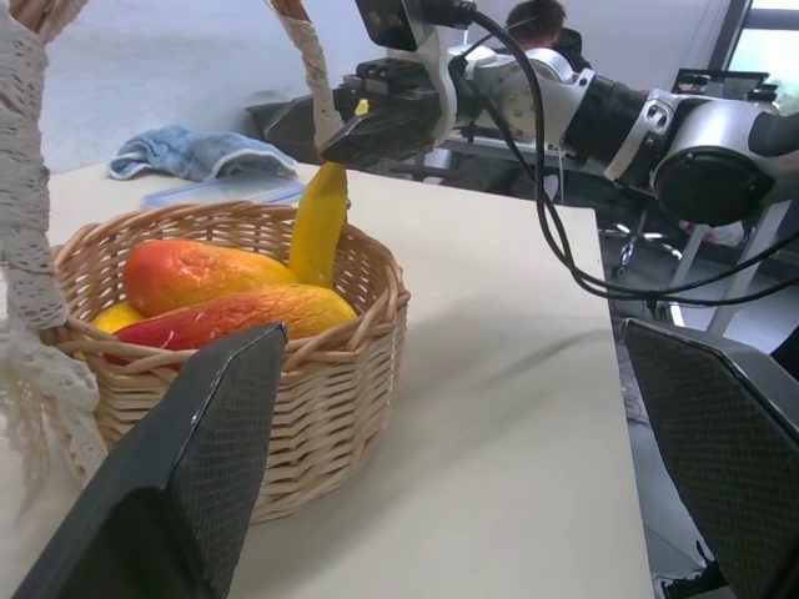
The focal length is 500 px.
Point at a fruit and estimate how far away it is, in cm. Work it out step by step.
Position in the image: (170, 275)
Edge pixels: (123, 285), (256, 253)
Apparent span = sqrt((256 - 123)^2 + (285 - 253)^2) = 137 px
Real span: about 7.9 cm
Distance = focal length * real span / apparent span = 500 * 7.9 / 137 = 28.8 cm
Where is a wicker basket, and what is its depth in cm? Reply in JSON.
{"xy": [340, 373], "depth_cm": 21.3}
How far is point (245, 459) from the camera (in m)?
0.077
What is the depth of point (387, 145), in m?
0.295
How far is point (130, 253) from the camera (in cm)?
31.2
